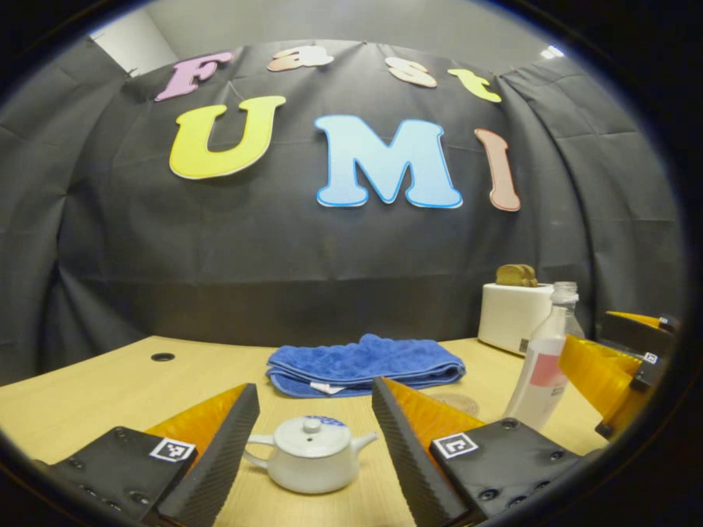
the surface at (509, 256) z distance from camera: 60.4 centimetres
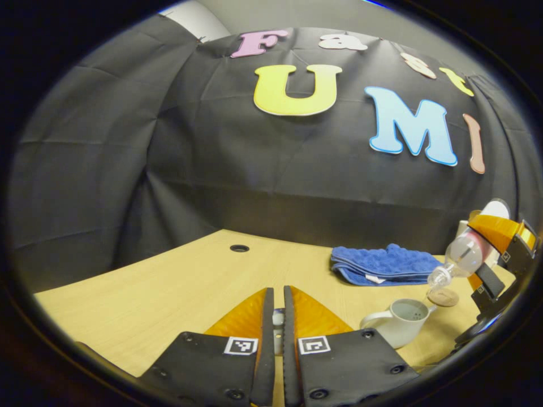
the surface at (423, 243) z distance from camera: 48.8 centimetres
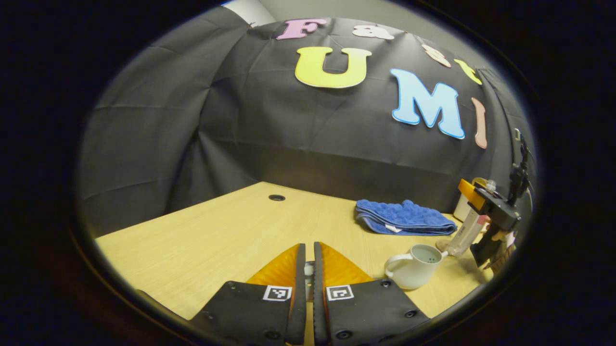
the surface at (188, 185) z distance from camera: 73.5 centimetres
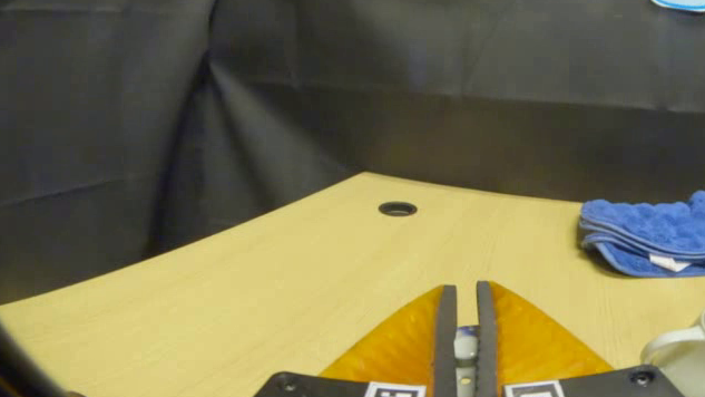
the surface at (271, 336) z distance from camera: 27.1 centimetres
